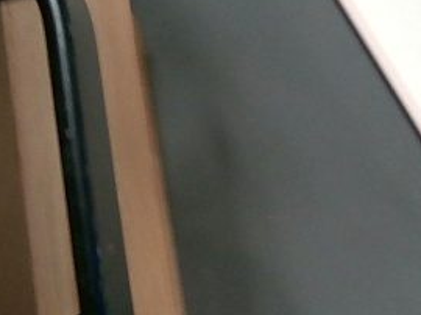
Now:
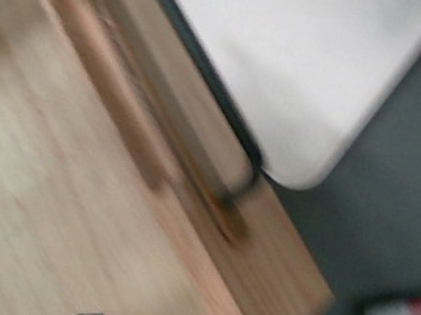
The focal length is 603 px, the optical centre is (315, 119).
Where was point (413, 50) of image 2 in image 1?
out of view
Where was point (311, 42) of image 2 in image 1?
out of view
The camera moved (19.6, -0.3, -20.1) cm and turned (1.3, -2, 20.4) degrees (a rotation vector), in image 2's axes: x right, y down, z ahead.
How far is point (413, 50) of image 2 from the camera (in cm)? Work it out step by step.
In image 1: out of view, so can't triangulate
Estimated depth ≈ 54.0 cm
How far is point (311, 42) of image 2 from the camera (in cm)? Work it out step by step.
In image 1: out of view, so can't triangulate
Estimated depth ≈ 56.0 cm
